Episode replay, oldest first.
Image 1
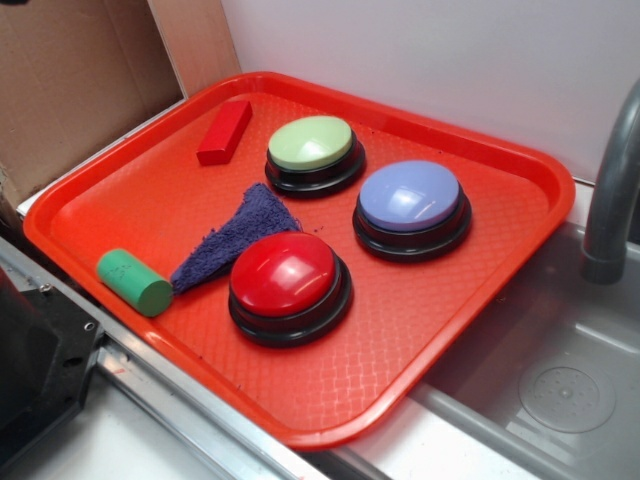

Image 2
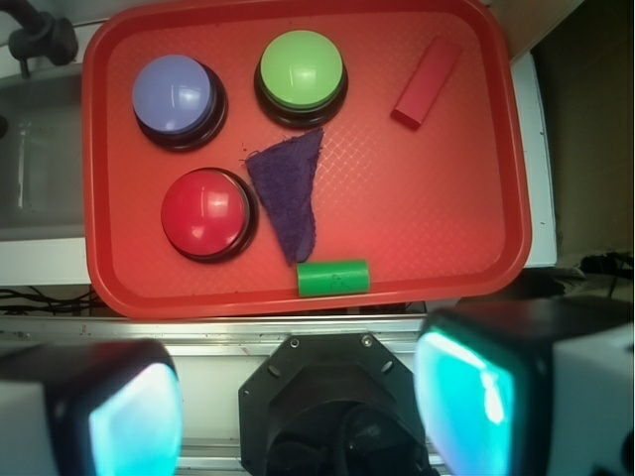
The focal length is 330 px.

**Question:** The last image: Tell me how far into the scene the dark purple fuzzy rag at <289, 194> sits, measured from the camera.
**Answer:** The distance between the lens and the dark purple fuzzy rag at <289, 194> is 11.4in.

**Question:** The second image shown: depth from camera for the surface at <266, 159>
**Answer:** The picture puts the surface at <266, 159> at a depth of 11.4in.

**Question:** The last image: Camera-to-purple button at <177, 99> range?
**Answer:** The camera sees the purple button at <177, 99> at a depth of 10.7in.

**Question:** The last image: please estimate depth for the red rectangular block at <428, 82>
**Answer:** From the lens, the red rectangular block at <428, 82> is about 11.8in away.

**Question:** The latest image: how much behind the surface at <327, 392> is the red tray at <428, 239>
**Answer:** The camera's distance to the red tray at <428, 239> is greater than its distance to the surface at <327, 392> by 3.8in.

